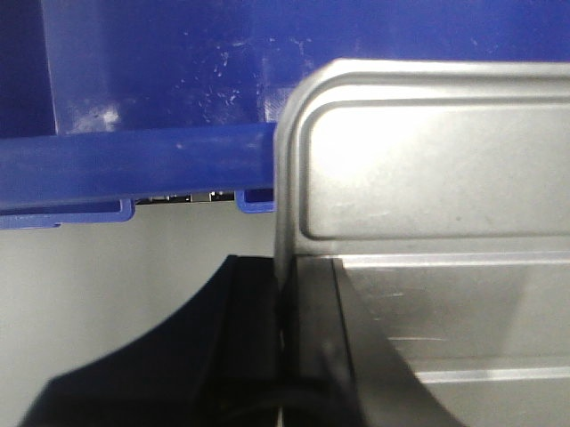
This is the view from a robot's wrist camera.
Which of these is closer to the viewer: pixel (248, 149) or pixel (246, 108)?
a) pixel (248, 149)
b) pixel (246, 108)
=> a
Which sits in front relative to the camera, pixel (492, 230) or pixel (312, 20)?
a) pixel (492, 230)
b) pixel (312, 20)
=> a
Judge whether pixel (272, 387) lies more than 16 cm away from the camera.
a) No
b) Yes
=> a
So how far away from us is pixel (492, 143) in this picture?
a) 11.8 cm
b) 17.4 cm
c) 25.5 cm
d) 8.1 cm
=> a
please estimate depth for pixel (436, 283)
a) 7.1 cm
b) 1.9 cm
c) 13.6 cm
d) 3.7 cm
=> c
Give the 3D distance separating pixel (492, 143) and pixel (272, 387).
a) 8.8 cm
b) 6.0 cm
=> a
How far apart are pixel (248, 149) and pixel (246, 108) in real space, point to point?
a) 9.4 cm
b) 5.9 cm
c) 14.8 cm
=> c
